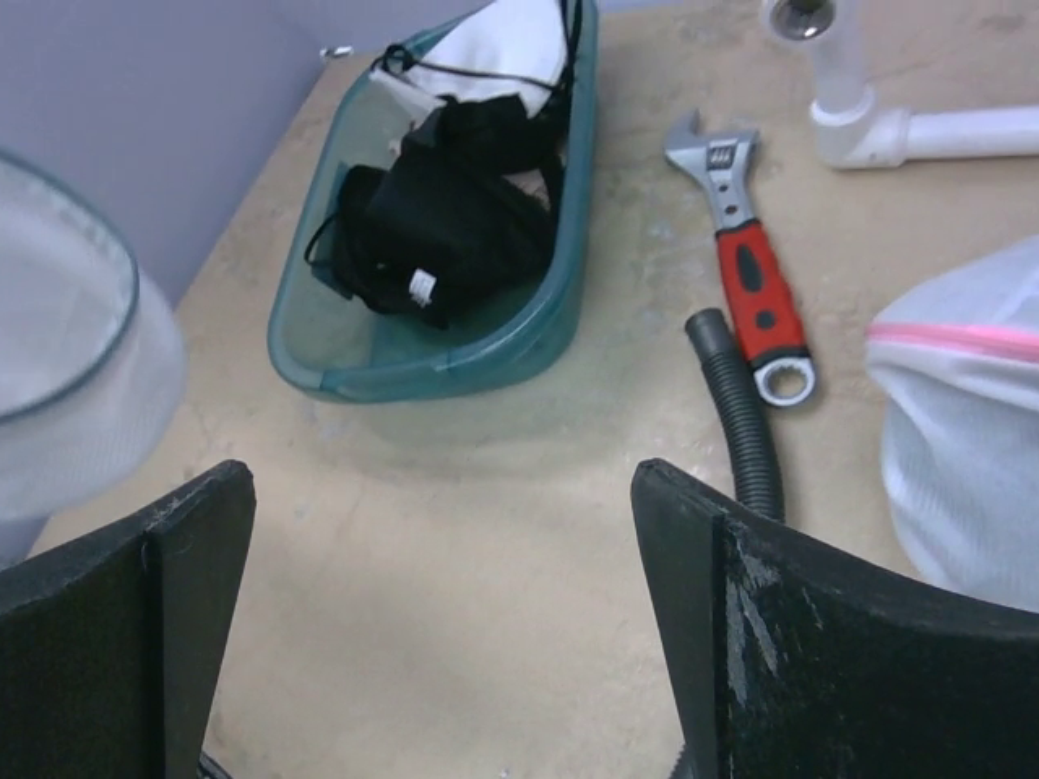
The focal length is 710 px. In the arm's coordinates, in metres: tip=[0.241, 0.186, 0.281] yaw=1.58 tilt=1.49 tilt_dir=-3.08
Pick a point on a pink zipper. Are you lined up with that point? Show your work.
Pink zipper: pixel (1026, 348)
Going straight down, the gripper lands at: (730, 692)
Gap right in the picture: about 0.144 m
Gap up in the picture: about 0.080 m
Picture right, in the arm's axes = (cos(yaw), sin(yaw)) = (cos(1.58), sin(1.58)) = (-0.009, 1.000)
Picture up, in the arm's axes = (-sin(yaw), cos(yaw)) = (-1.000, -0.009)
Move = gap right * picture right + gap up * picture up = 0.144 * (-0.009, 1.000) + 0.080 * (-1.000, -0.009) = (-0.081, 0.143) m
New position = tip + move = (0.241, 0.186) + (-0.081, 0.143) = (0.160, 0.329) m
Length of the move = sqrt((-0.081)^2 + 0.143^2) = 0.164 m
Lined up (within 0.02 m)? 0.164 >= 0.02, so no
